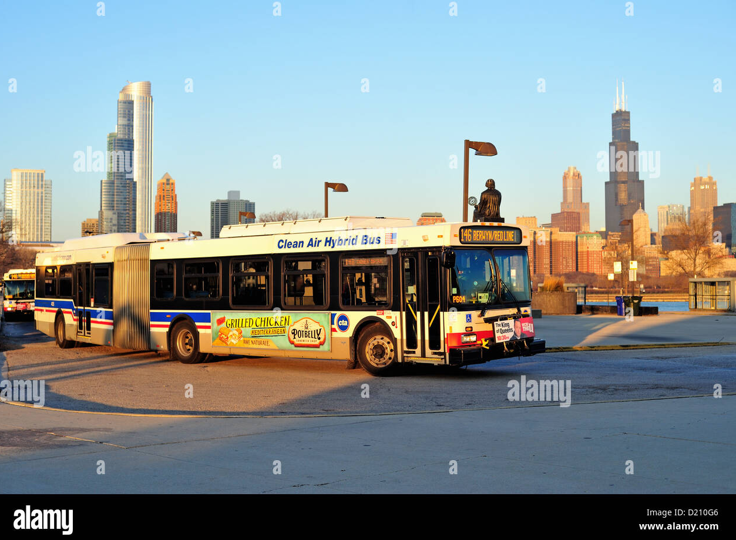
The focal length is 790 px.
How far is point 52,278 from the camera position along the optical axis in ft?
86.0

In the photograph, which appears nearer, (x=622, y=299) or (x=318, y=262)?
(x=318, y=262)

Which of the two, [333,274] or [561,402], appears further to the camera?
[333,274]

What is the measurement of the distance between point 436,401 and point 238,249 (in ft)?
25.8

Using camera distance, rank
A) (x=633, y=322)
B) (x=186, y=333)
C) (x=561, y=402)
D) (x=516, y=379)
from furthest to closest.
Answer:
(x=633, y=322), (x=186, y=333), (x=516, y=379), (x=561, y=402)

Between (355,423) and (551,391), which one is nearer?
(355,423)

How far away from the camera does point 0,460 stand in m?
8.10

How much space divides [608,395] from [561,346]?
402 inches

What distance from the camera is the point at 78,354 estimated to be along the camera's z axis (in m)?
23.0

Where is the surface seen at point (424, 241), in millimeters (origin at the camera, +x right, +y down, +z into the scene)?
(1099, -561, 15461)

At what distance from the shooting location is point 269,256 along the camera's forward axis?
1810cm

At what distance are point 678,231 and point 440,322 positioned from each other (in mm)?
67377

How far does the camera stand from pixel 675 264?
7451 cm

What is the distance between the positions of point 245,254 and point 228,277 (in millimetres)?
775

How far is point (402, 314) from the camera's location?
15600 millimetres

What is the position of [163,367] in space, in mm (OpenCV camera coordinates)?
(-4904, 2332, 18968)

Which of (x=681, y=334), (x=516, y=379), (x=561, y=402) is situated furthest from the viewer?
(x=681, y=334)

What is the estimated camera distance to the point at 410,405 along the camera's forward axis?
12.3 m

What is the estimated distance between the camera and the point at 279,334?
17674mm

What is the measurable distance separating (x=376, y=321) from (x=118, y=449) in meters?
7.96

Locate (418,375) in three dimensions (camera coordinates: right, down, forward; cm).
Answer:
(105, 219, 1656)

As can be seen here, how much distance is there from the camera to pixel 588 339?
85.8ft

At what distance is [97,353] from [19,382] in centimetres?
783
